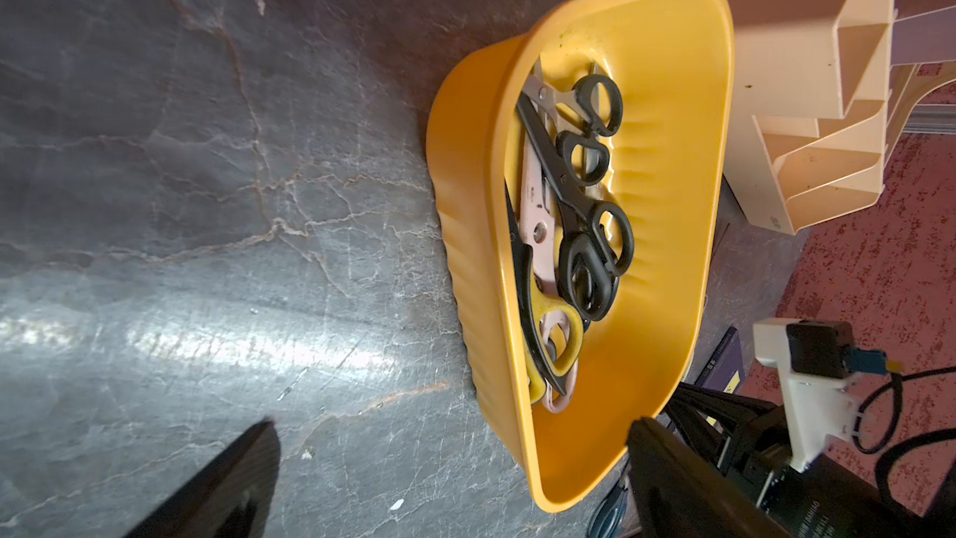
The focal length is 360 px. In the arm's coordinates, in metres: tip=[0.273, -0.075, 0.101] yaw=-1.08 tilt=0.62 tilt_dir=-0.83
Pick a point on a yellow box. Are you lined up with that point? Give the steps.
Yellow box: at (653, 28)
Spot straight below the gripper: (340, 295)
Gap right in the image ≈ 0.156 m
Gap up in the image ≈ 0.111 m
Image right, in the arm's axes = (cos(yaw), sin(yaw)) = (cos(-1.08), sin(-1.08)) = (0.471, -0.882)
Image up, in the arm's axes = (-sin(yaw), cos(yaw)) = (0.882, 0.471)
Move = gap right × image right + gap up × image up = 0.156 × (0.471, -0.882) + 0.111 × (0.882, 0.471) = (0.171, -0.085) m
New position = tip + move = (0.273, -0.075) + (0.171, -0.085) = (0.444, -0.160) m
Length of the move = √(0.171² + (-0.085)²) = 0.191 m
Lined up (within 0.02 m)? 0.191 ≥ 0.02, so no
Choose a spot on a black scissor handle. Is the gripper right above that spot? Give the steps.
Black scissor handle: at (588, 82)
Spot straight below the gripper: (340, 295)
Gap right in the image ≈ 0.142 m
Gap up in the image ≈ 0.087 m
Image right, in the arm's axes = (cos(yaw), sin(yaw)) = (cos(-1.08), sin(-1.08)) = (0.471, -0.882)
Image up, in the arm's axes = (-sin(yaw), cos(yaw)) = (0.882, 0.471)
Move = gap right × image right + gap up × image up = 0.142 × (0.471, -0.882) + 0.087 × (0.882, 0.471) = (0.144, -0.084) m
New position = tip + move = (0.273, -0.075) + (0.144, -0.084) = (0.417, -0.159) m
Length of the move = √(0.144² + (-0.084)²) = 0.167 m
Lined up (within 0.02 m)? 0.167 ≥ 0.02, so no
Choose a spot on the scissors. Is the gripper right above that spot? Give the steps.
Scissors: at (592, 269)
Spot straight below the gripper: (340, 295)
Gap right in the image ≈ 0.153 m
Gap up in the image ≈ -0.018 m (measured parallel to the ground, though from here the point appears above the landing spot)
Image right, in the arm's axes = (cos(yaw), sin(yaw)) = (cos(-1.08), sin(-1.08)) = (0.471, -0.882)
Image up, in the arm's axes = (-sin(yaw), cos(yaw)) = (0.882, 0.471)
Move = gap right × image right + gap up × image up = 0.153 × (0.471, -0.882) + (-0.018) × (0.882, 0.471) = (0.056, -0.143) m
New position = tip + move = (0.273, -0.075) + (0.056, -0.143) = (0.329, -0.218) m
Length of the move = √(0.056² + (-0.143)²) = 0.154 m
Lined up (within 0.02 m)? 0.154 ≥ 0.02, so no
